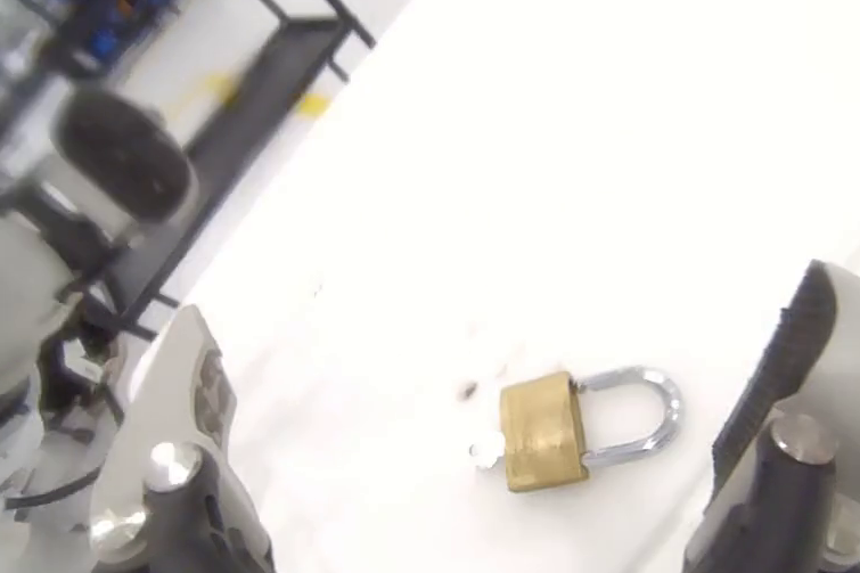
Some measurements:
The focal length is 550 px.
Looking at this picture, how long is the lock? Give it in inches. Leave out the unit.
3.7
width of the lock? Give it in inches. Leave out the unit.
1.6
